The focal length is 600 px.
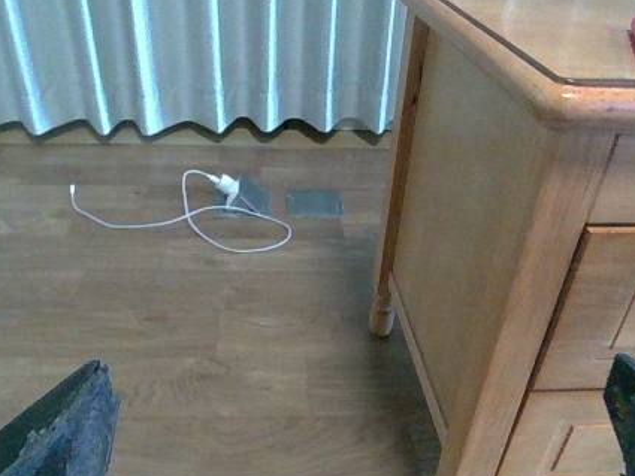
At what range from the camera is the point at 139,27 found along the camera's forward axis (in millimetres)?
1379

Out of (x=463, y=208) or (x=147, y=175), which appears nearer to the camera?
(x=463, y=208)

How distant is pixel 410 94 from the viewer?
2.294 ft

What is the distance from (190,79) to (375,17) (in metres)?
0.481

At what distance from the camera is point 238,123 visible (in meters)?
1.642

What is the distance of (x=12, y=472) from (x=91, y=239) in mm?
1133

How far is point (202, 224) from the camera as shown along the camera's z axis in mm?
1206

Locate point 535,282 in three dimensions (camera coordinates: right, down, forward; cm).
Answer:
(15.0, 3.1, 41.3)

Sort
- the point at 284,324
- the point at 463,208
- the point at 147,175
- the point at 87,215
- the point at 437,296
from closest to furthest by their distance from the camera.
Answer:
1. the point at 463,208
2. the point at 437,296
3. the point at 284,324
4. the point at 87,215
5. the point at 147,175

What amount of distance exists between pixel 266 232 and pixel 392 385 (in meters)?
0.463

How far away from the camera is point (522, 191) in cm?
39.5

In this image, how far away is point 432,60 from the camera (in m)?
0.634

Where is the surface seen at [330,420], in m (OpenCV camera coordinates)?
(0.018, 0.244, 0.789)

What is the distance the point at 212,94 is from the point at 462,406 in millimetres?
1179

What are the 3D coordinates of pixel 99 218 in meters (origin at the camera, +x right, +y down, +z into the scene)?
(-0.444, -0.039, 1.198)

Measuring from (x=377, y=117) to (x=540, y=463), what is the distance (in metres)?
1.197

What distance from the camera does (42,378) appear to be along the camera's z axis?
32.44 inches

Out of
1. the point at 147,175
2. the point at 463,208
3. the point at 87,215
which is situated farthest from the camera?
the point at 147,175

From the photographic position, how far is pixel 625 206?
1.269 ft

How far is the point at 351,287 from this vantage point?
1.055m

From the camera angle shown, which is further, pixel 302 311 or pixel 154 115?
pixel 154 115

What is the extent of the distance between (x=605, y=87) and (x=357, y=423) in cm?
57.1
